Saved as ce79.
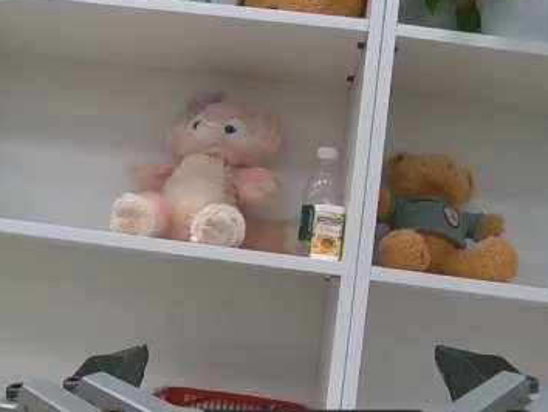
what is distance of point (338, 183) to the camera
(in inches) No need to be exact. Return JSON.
{"value_in": 37}
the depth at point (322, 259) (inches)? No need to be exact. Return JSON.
{"value_in": 33}
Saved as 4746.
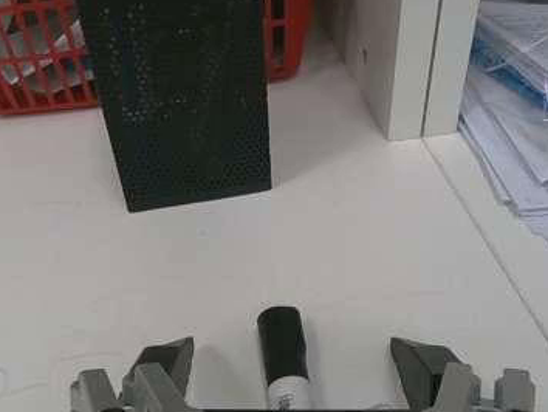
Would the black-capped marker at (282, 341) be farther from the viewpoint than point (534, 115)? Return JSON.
{"value": false}
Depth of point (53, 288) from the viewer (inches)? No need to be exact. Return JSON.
{"value_in": 10}
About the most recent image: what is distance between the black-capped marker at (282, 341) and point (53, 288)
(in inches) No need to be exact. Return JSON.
{"value_in": 4}
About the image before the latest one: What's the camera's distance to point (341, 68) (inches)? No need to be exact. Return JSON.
{"value_in": 40}
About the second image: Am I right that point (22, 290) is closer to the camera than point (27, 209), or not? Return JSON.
{"value": true}
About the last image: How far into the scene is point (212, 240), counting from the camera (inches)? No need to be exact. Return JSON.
{"value_in": 11}
